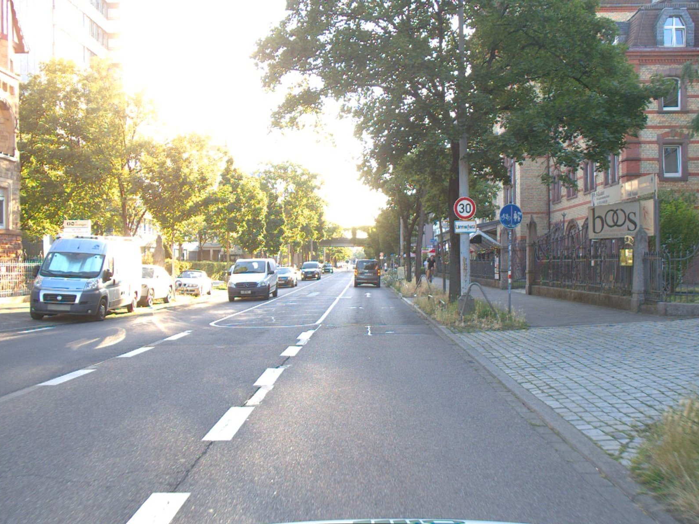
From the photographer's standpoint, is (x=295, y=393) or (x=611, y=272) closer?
(x=295, y=393)

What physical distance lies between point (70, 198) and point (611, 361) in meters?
41.8

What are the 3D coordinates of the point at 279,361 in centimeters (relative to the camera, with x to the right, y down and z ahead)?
(-110, 150, 1120)

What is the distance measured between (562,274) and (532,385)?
660 inches

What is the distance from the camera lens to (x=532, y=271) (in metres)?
28.7

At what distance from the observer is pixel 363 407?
7488 mm

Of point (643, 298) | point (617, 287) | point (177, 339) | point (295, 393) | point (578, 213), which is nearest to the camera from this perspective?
point (295, 393)

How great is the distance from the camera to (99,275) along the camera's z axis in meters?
21.7

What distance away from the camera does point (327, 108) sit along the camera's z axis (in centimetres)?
2539

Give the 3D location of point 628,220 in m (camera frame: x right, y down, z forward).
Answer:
(8.55, -1.21, 21.31)

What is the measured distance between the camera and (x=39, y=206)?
4540cm

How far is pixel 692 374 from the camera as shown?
27.9ft

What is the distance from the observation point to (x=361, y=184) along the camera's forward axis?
48.0 metres

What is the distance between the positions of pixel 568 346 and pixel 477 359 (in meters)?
1.66

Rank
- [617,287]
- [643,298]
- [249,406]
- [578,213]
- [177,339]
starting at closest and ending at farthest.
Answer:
[249,406]
[177,339]
[643,298]
[617,287]
[578,213]

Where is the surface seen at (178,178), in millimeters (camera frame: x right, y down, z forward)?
(-7815, -3660, 32600)

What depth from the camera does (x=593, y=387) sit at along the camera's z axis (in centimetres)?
823

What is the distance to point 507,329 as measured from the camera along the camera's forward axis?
50.7 ft

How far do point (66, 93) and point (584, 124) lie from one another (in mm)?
39353

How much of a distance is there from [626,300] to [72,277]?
52.1 feet

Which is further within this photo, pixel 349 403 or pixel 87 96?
pixel 87 96

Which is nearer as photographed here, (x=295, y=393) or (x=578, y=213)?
(x=295, y=393)

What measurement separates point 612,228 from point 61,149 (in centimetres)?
3687
